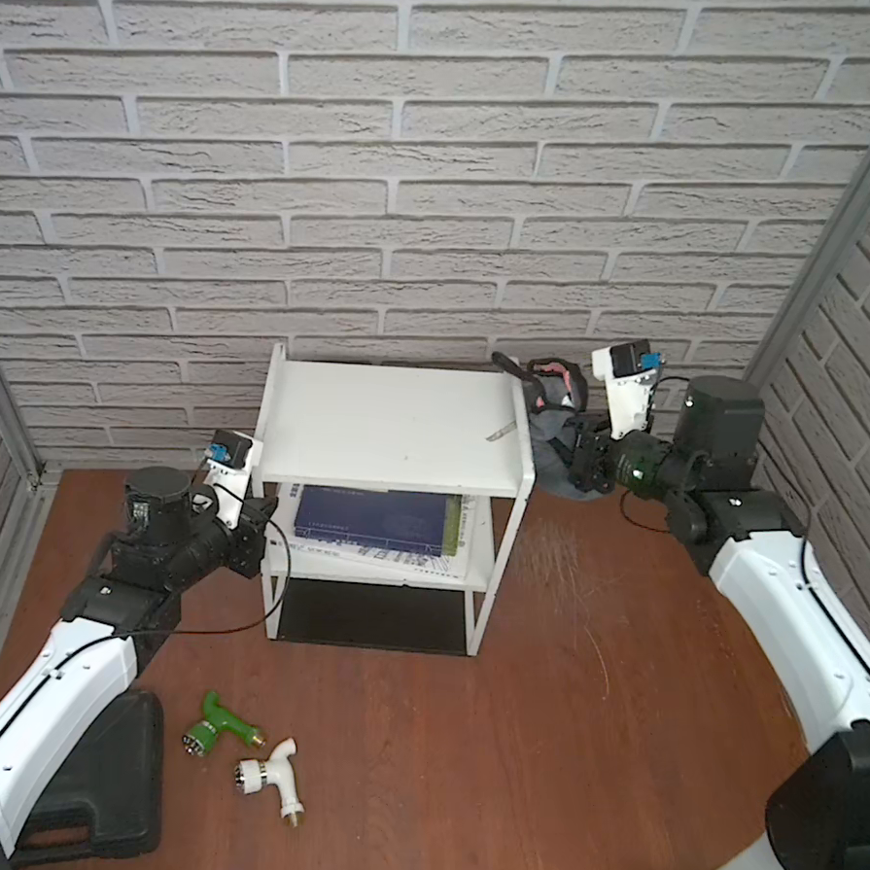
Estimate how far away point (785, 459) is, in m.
1.048
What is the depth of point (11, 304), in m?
1.023
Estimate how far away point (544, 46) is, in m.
0.773
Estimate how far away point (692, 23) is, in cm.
75.7
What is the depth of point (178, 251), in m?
0.960
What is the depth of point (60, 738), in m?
0.493
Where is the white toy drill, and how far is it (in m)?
(252, 776), 0.859 m
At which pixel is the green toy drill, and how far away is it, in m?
(217, 718), 0.923 m
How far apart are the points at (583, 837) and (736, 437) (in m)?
0.511
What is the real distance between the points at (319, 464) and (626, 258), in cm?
55.8
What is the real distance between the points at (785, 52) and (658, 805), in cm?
87.7
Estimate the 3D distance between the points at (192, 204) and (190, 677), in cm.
63.0
